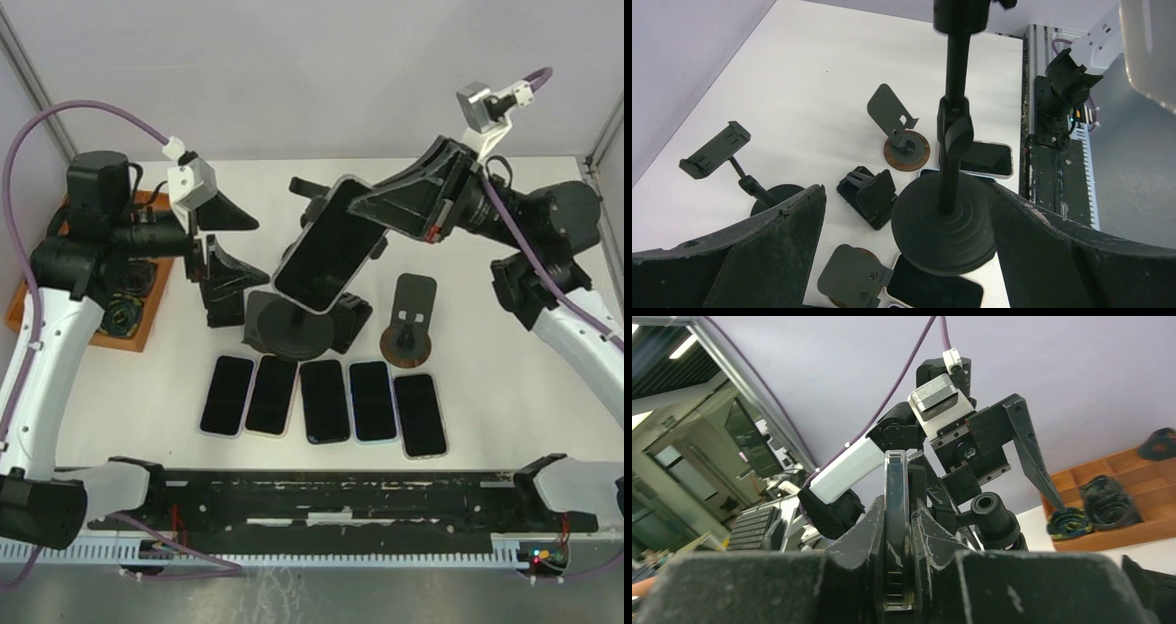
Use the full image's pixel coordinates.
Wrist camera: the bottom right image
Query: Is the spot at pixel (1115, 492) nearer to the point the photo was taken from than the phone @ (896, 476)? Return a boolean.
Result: False
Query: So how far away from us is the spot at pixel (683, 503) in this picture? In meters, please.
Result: The depth is 4.947 meters.
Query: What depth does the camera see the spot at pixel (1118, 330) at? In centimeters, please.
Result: It's 61.9 centimeters away.
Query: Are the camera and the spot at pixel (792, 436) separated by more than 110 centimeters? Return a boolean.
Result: False
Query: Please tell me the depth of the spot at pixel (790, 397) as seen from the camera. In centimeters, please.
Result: It's about 79.3 centimeters away.
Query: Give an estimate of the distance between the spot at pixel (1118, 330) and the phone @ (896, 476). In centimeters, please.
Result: 76.2 centimeters
